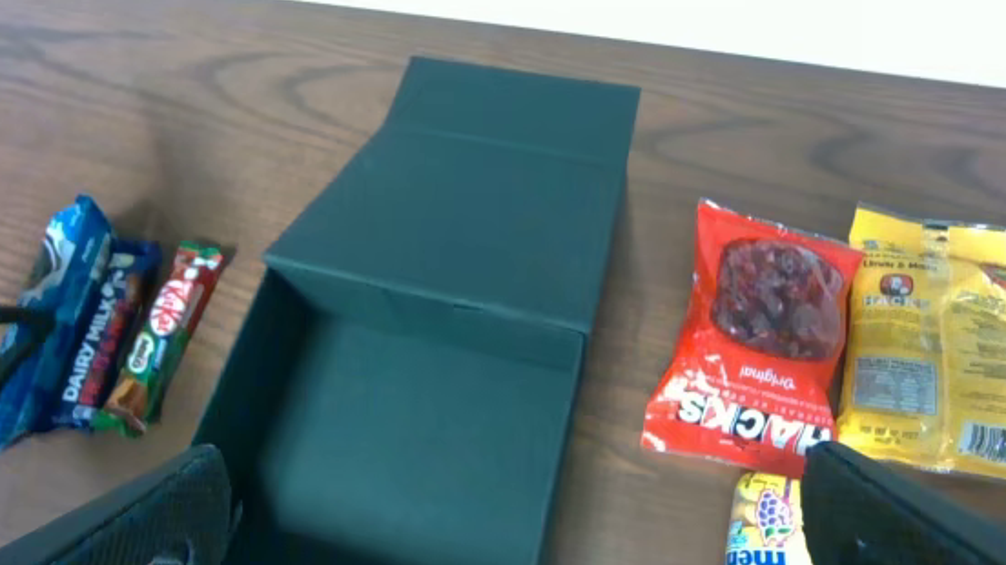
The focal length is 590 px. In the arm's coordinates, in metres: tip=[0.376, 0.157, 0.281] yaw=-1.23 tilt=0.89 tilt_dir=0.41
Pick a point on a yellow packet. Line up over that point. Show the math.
Yellow packet: pixel (939, 412)
Going straight down, the gripper lands at: (548, 540)
Error right in the picture ≈ 0.224 m
Error up in the picture ≈ 0.066 m
Picture right, in the arm's axes = (cos(yaw), sin(yaw)) = (cos(-1.23), sin(-1.23)) = (0.334, -0.942)
Picture up, in the arm's axes = (-sin(yaw), cos(yaw)) = (0.942, 0.334)
Move = error right · picture right + error up · picture up = 0.224 · (0.334, -0.942) + 0.066 · (0.942, 0.334) = (0.137, -0.189) m
New position = tip + move = (0.376, 0.157) + (0.137, -0.189) = (0.513, -0.032) m
Length of the move = √(0.137² + (-0.189)²) = 0.233 m
Already lined up (within 0.02 m)? 0.233 ≥ 0.02, so no
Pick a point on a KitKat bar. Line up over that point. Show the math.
KitKat bar: pixel (130, 412)
Going straight down, the gripper lands at: (548, 540)
Error right in the picture ≈ -0.272 m
Error up in the picture ≈ 0.075 m
Picture right, in the arm's axes = (cos(yaw), sin(yaw)) = (cos(-1.23), sin(-1.23)) = (0.334, -0.942)
Picture up, in the arm's axes = (-sin(yaw), cos(yaw)) = (0.942, 0.334)
Move = error right · picture right + error up · picture up = -0.272 · (0.334, -0.942) + 0.075 · (0.942, 0.334) = (-0.020, 0.281) m
New position = tip + move = (0.376, 0.157) + (-0.020, 0.281) = (0.356, 0.438) m
Length of the move = √((-0.020)² + 0.281²) = 0.282 m
Already lined up (within 0.02 m)? 0.282 ≥ 0.02, so no
